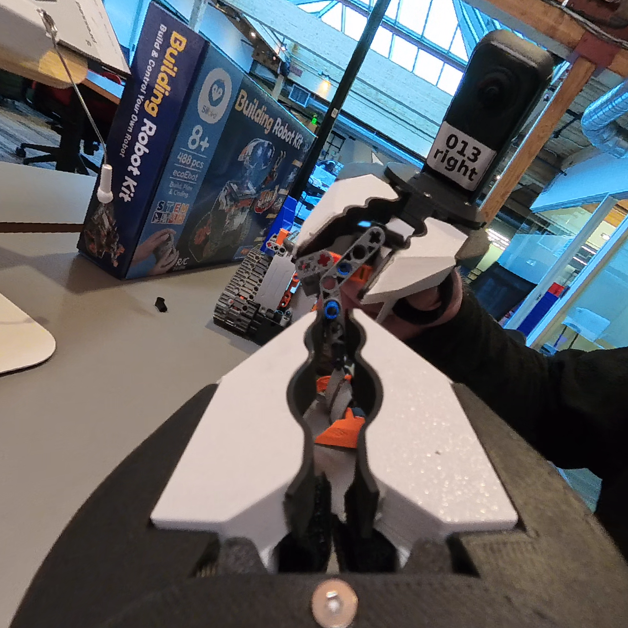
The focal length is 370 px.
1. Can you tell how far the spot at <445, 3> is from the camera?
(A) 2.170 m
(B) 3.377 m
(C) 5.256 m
(C)
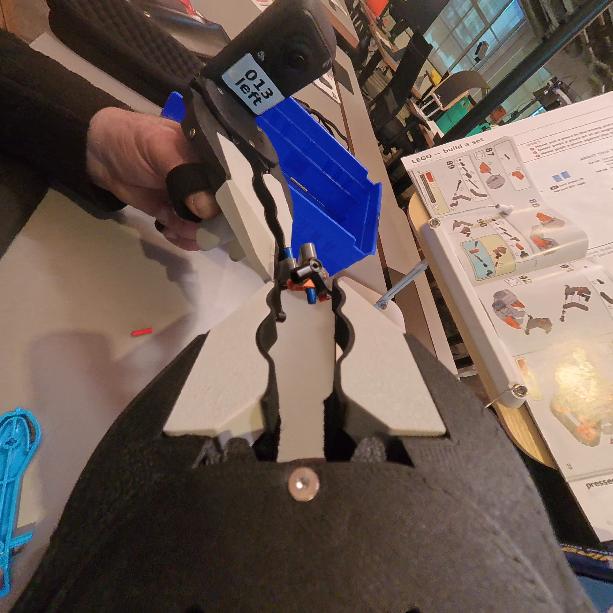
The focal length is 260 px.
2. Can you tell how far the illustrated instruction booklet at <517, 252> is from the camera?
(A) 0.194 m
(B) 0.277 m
(B)
